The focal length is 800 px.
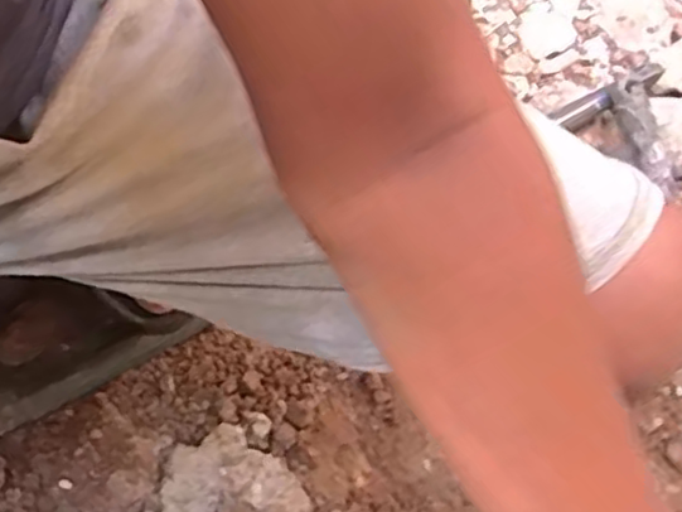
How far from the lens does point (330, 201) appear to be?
0.288m

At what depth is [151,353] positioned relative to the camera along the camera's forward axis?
653 millimetres

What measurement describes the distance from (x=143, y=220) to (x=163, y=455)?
1.019ft

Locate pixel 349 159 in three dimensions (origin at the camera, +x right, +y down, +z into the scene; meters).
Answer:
(0.001, -0.032, 0.270)

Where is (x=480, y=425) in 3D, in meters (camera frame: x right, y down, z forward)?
(0.051, 0.064, 0.314)

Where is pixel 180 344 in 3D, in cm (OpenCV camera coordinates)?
(-14.2, 7.7, 68.6)

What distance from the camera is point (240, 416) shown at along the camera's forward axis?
67.7 cm

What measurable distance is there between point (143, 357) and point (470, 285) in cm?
42.2

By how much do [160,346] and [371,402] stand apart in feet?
0.635

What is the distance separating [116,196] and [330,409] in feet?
1.204

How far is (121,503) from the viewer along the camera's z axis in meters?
0.617

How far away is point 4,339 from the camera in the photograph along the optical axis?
608 millimetres

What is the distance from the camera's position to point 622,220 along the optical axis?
1.245 ft

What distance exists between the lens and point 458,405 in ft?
1.030

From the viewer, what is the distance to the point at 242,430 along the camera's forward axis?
658 mm

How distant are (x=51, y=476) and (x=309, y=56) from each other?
494 mm

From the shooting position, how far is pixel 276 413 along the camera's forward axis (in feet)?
2.246
